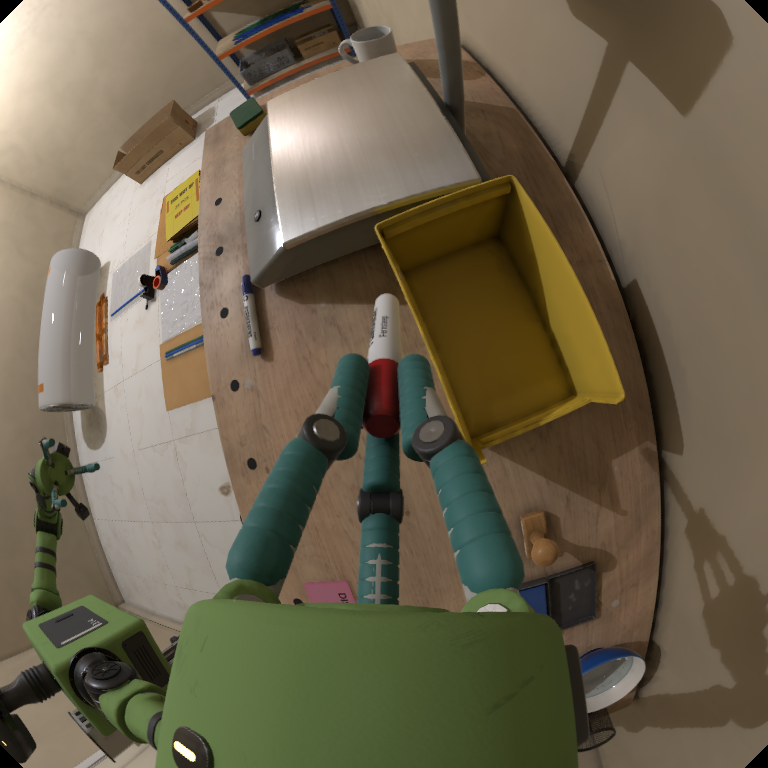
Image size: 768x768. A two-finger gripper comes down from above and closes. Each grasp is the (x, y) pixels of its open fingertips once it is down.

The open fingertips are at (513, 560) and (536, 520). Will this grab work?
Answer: No

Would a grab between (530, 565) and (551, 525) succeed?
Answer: Yes

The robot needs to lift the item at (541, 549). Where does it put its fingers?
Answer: [[521, 557], [560, 533]]

